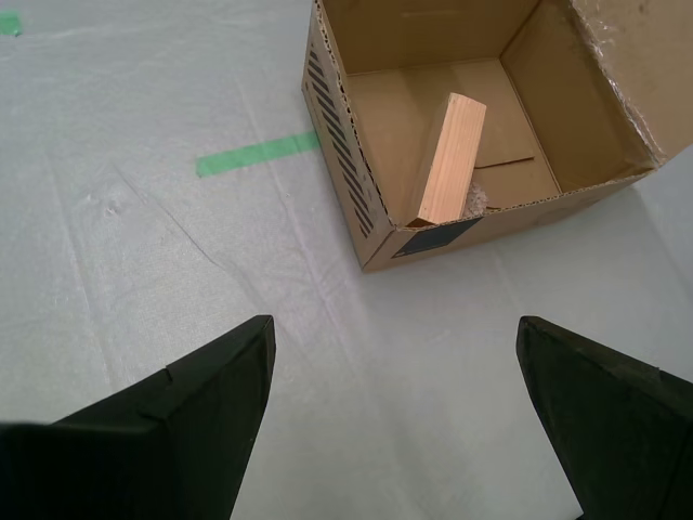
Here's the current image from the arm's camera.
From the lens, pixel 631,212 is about 451 mm away.
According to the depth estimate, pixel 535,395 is 97 mm from the camera.
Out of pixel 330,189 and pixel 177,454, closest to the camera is pixel 177,454.
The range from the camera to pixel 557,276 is 411 mm.
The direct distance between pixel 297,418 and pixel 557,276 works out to 276 mm.
